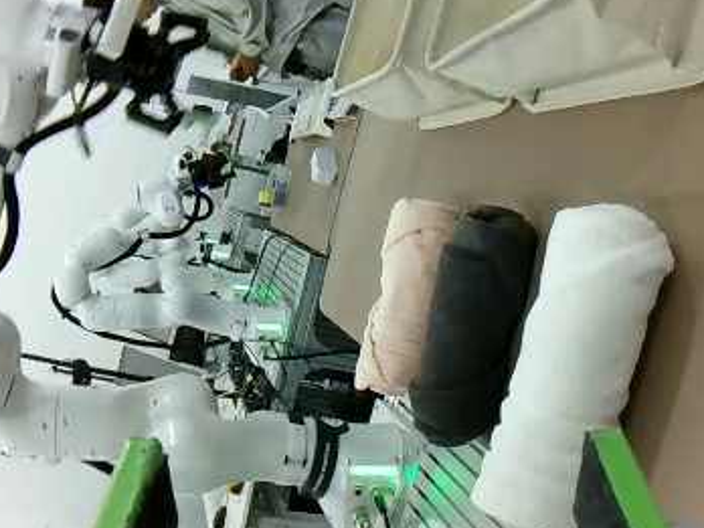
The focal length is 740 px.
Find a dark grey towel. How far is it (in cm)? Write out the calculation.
Pixel: (490, 253)
Endpoints: (444, 444), (500, 209)
Size in the image = sqrt((500 - 444)**2 + (444 - 209)**2) = 242 px
Actual size ~ 20.6 cm
Distance from the camera = focal length * actual size / size in the image = 740 * 20.6 / 242 = 63.0 cm
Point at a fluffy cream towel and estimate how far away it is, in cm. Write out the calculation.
Pixel: (417, 233)
Endpoints: (377, 392), (428, 200)
Size in the image = sqrt((428 - 377)**2 + (392 - 200)**2) = 199 px
Actual size ~ 21.0 cm
Distance from the camera = focal length * actual size / size in the image = 740 * 21.0 / 199 = 78.1 cm
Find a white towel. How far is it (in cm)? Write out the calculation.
Pixel: (605, 266)
Endpoints: (519, 525), (625, 207)
Size in the image = sqrt((625 - 519)**2 + (525 - 207)**2) = 335 px
Actual size ~ 21.0 cm
Distance from the camera = focal length * actual size / size in the image = 740 * 21.0 / 335 = 46.4 cm
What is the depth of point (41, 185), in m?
4.822
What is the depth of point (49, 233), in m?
4.880
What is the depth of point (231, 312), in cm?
222.0
